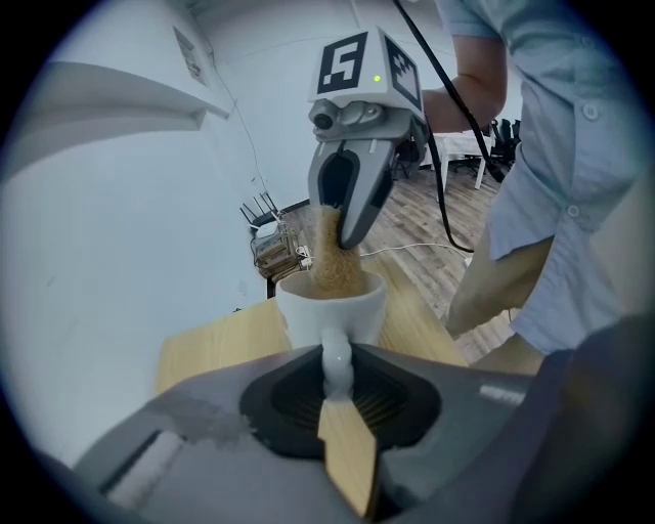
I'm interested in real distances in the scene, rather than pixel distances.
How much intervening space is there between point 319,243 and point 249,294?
0.95 meters

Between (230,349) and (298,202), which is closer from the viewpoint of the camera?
(230,349)

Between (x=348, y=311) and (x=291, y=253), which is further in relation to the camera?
(x=291, y=253)

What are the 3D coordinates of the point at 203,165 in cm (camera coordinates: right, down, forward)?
(-83.4, -65.0, 74.0)

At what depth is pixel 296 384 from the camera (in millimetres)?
62

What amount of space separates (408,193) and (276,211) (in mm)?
1459

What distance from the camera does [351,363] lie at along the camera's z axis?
0.276ft

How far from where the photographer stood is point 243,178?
1304 millimetres

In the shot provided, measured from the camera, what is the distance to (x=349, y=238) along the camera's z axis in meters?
0.14

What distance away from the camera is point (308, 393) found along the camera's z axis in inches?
2.74

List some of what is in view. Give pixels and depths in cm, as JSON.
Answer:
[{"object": "scrubber", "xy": [333, 261], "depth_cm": 14.5}]

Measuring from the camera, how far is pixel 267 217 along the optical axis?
1295 millimetres

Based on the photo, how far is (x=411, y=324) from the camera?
0.587 ft

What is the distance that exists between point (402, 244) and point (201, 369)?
1.29m

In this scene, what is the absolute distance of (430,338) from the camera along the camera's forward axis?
6.30 inches

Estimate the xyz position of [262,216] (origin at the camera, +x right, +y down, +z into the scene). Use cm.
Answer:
(-63.8, -44.9, 134.7)

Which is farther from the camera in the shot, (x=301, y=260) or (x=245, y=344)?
(x=301, y=260)

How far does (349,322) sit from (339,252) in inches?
2.51
